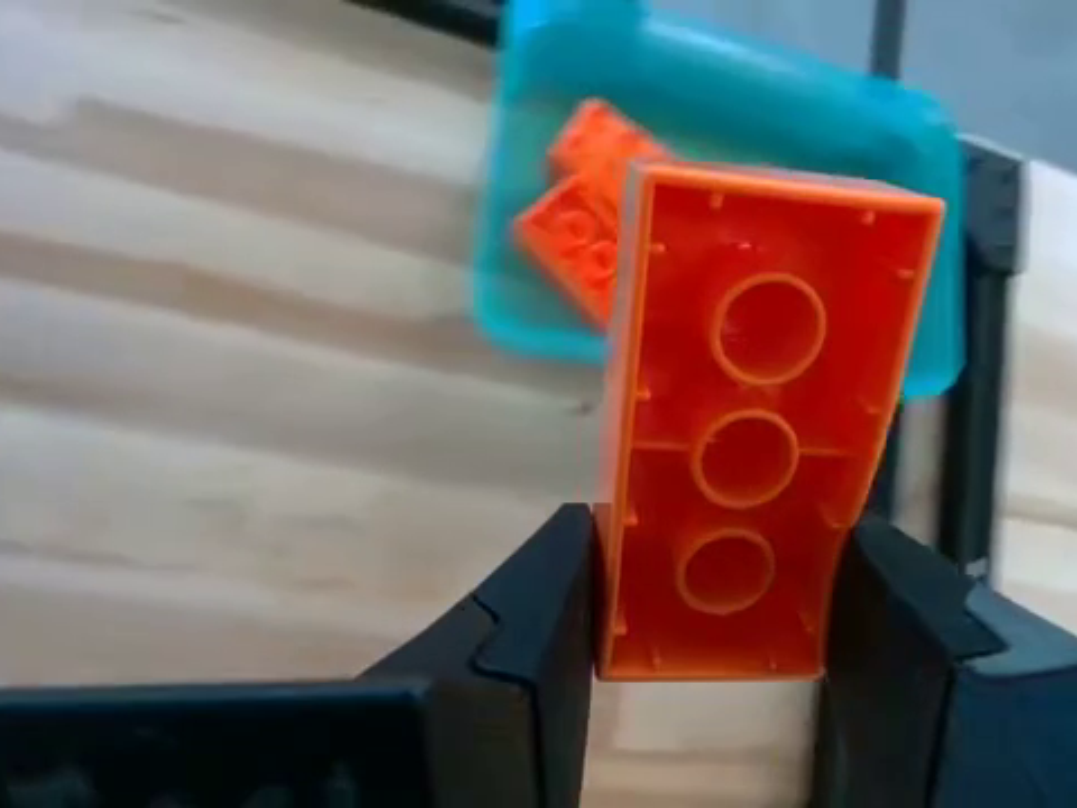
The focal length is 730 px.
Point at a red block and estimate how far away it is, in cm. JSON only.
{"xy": [755, 427], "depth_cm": 8.9}
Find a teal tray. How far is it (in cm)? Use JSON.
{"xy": [885, 158], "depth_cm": 32.8}
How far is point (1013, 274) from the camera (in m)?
0.357
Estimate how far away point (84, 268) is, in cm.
25.6
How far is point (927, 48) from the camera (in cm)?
156.1
